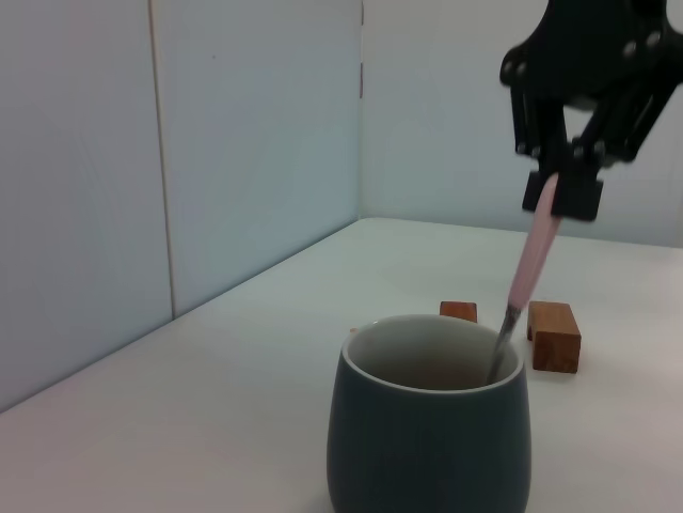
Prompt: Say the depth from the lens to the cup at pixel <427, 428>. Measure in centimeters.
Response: 24.4 cm

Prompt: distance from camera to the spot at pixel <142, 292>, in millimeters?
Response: 504 mm

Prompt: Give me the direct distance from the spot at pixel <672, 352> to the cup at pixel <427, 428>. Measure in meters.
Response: 0.317 m

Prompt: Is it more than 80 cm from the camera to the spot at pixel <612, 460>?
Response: no

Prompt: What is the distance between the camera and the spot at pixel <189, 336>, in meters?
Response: 0.515 m

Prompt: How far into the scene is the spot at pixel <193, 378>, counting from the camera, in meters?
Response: 0.449 m

